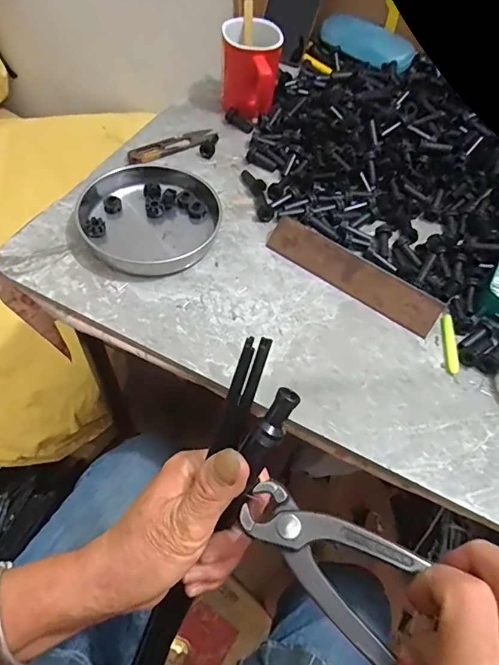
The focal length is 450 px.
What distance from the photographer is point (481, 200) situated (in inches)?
20.71

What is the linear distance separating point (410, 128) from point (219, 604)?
3.182 feet

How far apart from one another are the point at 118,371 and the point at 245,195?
22.86 inches

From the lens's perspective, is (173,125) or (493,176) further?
(173,125)

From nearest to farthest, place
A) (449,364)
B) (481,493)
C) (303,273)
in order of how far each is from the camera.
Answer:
(481,493) → (449,364) → (303,273)

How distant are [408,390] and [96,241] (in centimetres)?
33.5

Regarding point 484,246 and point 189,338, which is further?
point 484,246

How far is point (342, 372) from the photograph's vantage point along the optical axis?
1.311 ft

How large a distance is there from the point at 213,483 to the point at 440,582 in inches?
4.41

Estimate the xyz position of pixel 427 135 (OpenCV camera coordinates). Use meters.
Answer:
(0.218, -0.241, 0.549)

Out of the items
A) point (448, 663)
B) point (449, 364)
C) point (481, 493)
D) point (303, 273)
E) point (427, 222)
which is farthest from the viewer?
point (427, 222)

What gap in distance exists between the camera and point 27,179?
94.3 centimetres

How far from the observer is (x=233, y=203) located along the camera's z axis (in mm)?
513

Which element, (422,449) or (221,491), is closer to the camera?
(221,491)

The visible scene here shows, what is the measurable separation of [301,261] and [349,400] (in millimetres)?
156

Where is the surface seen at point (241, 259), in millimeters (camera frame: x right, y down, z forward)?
(-8, -75, 463)

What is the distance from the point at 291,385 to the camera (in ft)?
1.271

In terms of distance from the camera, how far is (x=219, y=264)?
45.4 centimetres

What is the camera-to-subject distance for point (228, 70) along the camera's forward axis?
22.47 inches

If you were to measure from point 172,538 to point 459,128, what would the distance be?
0.573 meters

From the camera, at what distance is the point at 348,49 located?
69.2 centimetres

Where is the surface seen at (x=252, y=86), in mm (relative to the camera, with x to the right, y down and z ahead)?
(3, -308, 560)

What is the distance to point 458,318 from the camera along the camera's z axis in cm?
43.8
